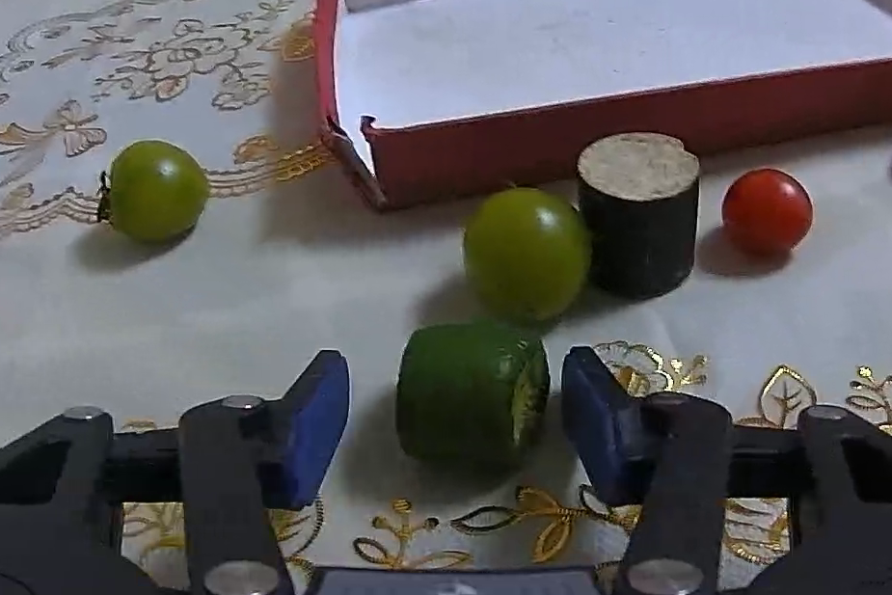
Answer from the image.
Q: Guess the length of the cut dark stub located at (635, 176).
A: 4.6 centimeters
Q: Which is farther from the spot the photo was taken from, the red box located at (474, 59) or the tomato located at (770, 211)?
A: The red box
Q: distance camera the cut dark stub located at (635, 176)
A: 18.5 centimeters
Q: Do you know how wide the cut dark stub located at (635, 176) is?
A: 3.1 centimeters
